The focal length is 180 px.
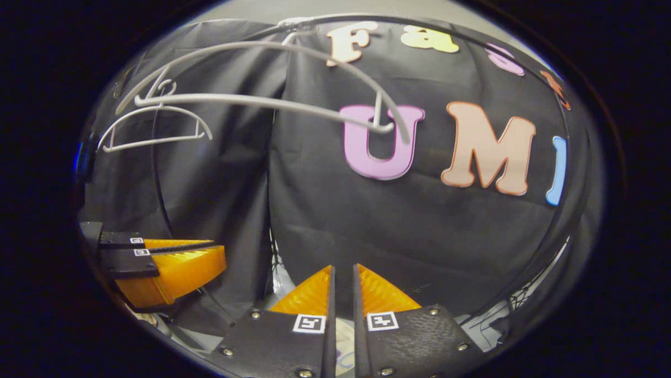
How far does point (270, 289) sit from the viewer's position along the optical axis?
77.5cm

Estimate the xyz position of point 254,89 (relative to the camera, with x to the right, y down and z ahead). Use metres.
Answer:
(-0.337, -0.465, 0.557)

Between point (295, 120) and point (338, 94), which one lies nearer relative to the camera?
point (338, 94)

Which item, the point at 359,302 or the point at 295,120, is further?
the point at 295,120

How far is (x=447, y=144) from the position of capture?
1.444 feet

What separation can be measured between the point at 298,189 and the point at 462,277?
759 millimetres

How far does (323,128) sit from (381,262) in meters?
0.62

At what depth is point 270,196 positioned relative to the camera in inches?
29.36

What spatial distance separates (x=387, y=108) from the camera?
51.0cm

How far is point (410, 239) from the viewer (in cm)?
53.5

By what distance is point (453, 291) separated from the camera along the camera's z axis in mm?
456

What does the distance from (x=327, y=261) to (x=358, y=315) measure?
2.179 ft

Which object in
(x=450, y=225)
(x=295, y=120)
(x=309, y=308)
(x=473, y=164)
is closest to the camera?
(x=309, y=308)

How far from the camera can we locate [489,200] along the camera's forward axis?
1.334 feet

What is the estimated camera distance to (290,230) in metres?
0.72

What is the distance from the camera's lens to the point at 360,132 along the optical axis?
587 mm

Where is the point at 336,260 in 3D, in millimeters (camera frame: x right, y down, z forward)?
(3, 326, 653)

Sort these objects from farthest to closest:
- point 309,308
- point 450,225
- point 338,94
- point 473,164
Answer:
point 338,94, point 450,225, point 473,164, point 309,308

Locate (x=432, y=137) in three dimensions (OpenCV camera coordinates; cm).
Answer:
(29.5, -18.2, 46.0)

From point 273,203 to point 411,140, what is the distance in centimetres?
61.7

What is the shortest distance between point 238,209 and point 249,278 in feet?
1.27

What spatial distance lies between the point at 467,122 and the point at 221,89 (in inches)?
33.13
